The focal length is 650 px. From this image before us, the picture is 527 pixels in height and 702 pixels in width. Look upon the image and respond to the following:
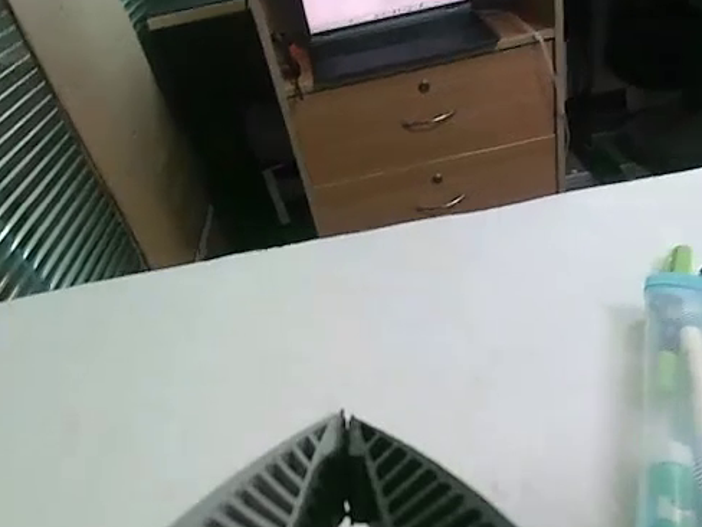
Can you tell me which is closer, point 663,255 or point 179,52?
point 663,255

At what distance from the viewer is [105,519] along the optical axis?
1.038 ft

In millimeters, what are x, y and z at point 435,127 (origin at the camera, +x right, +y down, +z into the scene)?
(160, -257, 1238)

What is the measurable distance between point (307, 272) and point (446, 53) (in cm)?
82.5

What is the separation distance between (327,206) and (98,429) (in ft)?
3.103

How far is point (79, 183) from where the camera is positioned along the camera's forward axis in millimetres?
1063

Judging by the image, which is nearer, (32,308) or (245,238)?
(32,308)

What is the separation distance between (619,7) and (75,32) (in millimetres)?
1367

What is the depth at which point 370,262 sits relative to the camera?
46.5cm

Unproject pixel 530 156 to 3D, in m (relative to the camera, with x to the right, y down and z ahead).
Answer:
(0.357, -0.213, 1.291)

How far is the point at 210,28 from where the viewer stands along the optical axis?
1.548 meters

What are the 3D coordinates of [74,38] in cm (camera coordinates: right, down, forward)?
(-47.1, -38.3, 116.0)

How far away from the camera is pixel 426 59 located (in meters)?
1.178

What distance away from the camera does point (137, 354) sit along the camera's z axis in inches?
16.89

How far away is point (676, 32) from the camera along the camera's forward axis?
1.723m

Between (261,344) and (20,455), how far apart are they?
14.5 cm

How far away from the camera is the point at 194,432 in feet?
1.162

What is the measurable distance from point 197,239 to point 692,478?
1287 millimetres

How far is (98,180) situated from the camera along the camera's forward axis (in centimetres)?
111.8

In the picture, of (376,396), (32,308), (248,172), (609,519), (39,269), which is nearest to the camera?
(609,519)

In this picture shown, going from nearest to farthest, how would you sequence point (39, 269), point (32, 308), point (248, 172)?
point (32, 308)
point (39, 269)
point (248, 172)

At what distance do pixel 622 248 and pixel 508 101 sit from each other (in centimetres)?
87.4

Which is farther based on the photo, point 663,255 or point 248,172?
point 248,172
